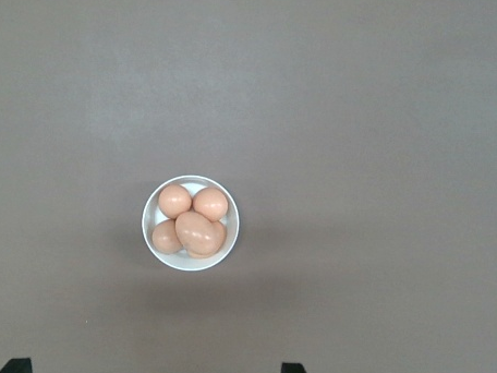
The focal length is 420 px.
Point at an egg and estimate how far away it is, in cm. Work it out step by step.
Location: (174, 197)
Edge pixels: (160, 209), (188, 191)
Span in pixels = √((188 − 160)² + (209 − 191)²) = 33 px
True span ≈ 4.1 cm
Distance = focal length × true span ÷ span in pixels = 420 × 4.1 ÷ 33 = 52.2 cm
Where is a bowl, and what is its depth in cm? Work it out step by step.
Location: (181, 261)
Edge pixels: (142, 223), (239, 223)
Span in pixels = 239 − 142 = 97 px
True span ≈ 12.0 cm
Distance = focal length × true span ÷ span in pixels = 420 × 12.0 ÷ 97 = 52.0 cm
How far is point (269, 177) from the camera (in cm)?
55.4
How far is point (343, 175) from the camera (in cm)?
55.3
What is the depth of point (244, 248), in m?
0.569
